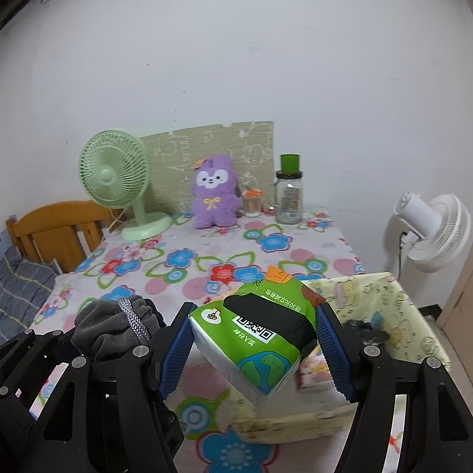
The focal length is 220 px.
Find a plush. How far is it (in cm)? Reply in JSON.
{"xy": [216, 202], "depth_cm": 58.8}
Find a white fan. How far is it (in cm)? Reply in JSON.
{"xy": [438, 225], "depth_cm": 53.3}
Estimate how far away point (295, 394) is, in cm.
21.3
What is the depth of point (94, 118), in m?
0.539
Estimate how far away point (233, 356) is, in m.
0.089
